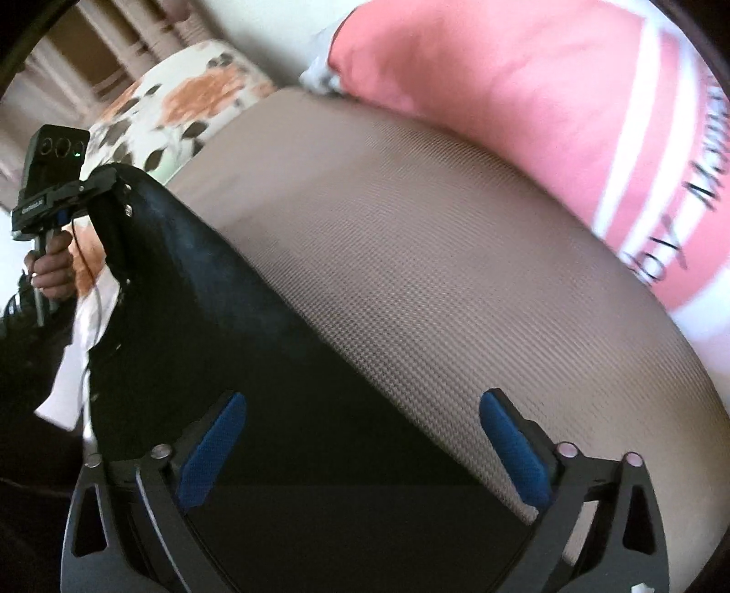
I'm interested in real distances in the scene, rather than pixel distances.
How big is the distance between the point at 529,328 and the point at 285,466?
0.157 metres

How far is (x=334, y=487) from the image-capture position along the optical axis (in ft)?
0.431

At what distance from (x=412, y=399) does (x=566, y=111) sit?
16.1 centimetres

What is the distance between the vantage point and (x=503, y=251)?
14.9 centimetres

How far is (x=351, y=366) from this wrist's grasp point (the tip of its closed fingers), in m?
0.028

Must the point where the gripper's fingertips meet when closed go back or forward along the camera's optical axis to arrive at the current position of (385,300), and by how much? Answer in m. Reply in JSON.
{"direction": "forward", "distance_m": 0.035}

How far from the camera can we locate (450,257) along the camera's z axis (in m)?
0.159

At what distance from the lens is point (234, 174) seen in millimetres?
285

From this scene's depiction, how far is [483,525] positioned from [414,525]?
0.117 feet

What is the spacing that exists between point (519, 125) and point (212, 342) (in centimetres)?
24.6

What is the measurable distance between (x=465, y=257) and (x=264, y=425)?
15.9 cm

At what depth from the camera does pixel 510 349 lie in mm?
130

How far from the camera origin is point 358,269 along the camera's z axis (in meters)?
0.177

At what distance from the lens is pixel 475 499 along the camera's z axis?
10.8 centimetres

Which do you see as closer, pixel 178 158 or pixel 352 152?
pixel 352 152

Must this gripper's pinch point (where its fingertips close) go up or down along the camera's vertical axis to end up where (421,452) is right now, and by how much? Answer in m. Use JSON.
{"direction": "down", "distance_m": 0.036}

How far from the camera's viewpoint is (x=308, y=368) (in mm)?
163

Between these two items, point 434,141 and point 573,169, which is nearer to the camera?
point 573,169

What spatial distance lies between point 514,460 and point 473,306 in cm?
8.9

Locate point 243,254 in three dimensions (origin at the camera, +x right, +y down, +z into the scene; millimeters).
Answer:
(-102, -47, 221)

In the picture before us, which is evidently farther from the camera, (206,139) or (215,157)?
(206,139)

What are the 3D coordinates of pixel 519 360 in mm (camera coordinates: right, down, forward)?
(81, 26, 127)

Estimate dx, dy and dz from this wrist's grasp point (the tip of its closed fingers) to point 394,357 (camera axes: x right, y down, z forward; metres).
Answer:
(0.016, -0.010, 0.021)

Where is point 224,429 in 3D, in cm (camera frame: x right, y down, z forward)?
(-5.2, 4.5, 8.9)

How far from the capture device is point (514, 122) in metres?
0.106

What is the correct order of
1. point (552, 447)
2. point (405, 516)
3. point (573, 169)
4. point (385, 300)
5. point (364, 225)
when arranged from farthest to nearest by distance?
1. point (364, 225)
2. point (385, 300)
3. point (405, 516)
4. point (573, 169)
5. point (552, 447)

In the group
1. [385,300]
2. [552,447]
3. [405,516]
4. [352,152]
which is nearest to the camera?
[552,447]
